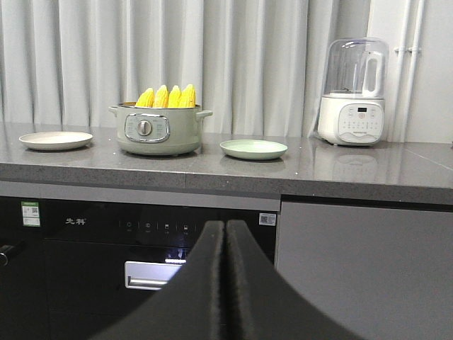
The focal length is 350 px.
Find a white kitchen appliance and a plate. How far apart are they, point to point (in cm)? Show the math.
White kitchen appliance: pixel (351, 110), depth ≈ 116.7 cm
Plate: pixel (248, 152), depth ≈ 93.8 cm
Gap across the image ≈ 38.2 cm
Depth gap = 116.7 - 93.8 = 22.9 cm
Total distance = √(gap across the image² + depth gap²) = √(38.2² + 22.9²) = 44.5 cm
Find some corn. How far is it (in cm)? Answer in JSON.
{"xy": [145, 100], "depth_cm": 104.9}
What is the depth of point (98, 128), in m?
1.415
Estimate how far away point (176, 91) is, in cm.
108.6
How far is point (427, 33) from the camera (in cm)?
129.1
